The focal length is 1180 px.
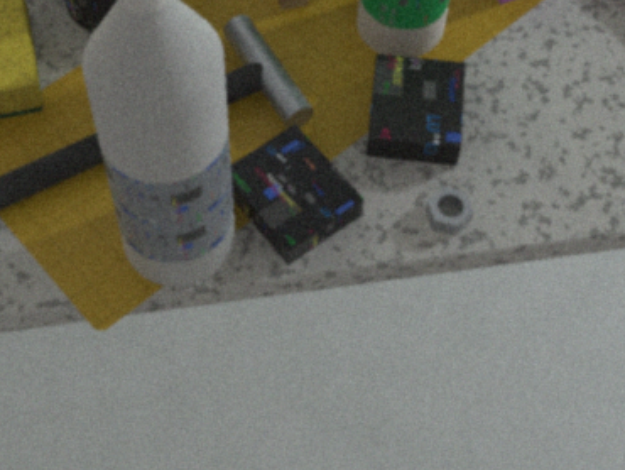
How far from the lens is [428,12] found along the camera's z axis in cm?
96.9

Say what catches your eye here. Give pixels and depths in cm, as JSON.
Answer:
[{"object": "box", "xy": [293, 193], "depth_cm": 91.9}, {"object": "hammer", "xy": [86, 151], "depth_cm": 93.7}]

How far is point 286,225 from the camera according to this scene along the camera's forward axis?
0.906 m

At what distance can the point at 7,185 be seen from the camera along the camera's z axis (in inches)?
36.19

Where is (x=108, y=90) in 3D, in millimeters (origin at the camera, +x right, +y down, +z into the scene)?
(-122, -87, 702)

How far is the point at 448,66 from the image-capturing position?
0.980 metres

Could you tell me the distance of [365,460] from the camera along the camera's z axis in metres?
1.644

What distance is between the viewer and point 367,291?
1.765m

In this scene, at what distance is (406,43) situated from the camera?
0.999 m

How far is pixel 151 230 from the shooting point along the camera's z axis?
0.833m

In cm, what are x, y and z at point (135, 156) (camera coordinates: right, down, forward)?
(-11.2, -5.0, 74.7)
